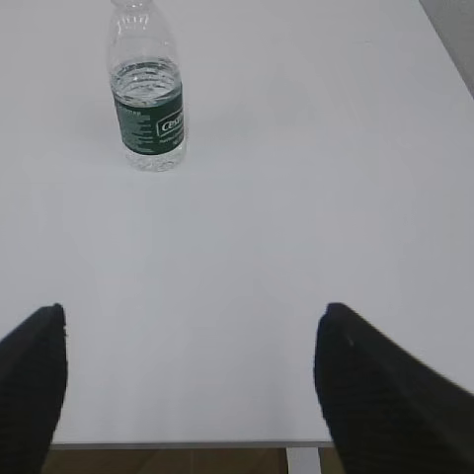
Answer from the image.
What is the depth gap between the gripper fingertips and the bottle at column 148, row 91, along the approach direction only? 297 millimetres along the approach axis.
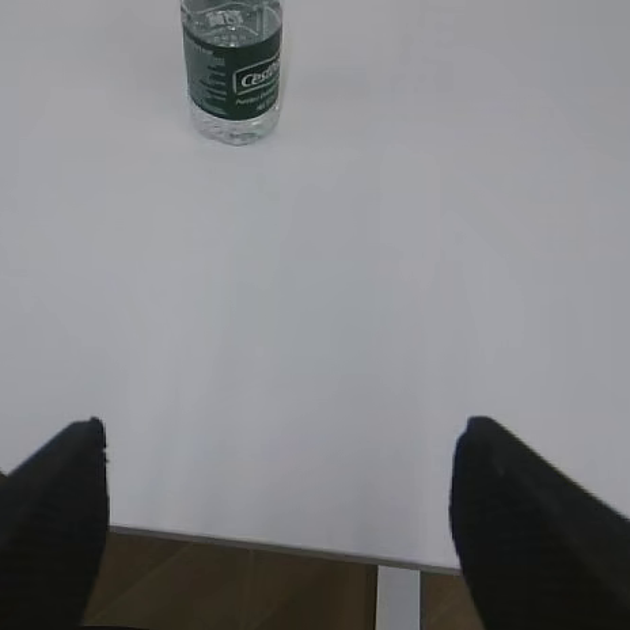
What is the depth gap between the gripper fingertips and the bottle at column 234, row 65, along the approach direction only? 299 millimetres along the approach axis.
